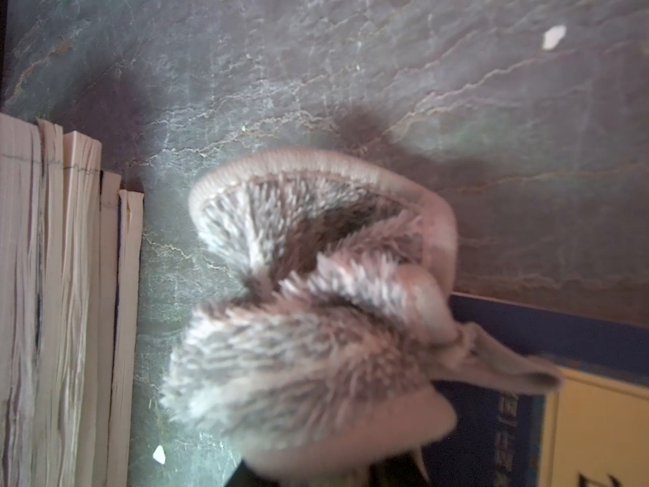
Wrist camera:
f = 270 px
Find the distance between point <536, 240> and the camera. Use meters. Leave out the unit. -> 0.090
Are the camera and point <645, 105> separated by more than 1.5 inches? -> yes
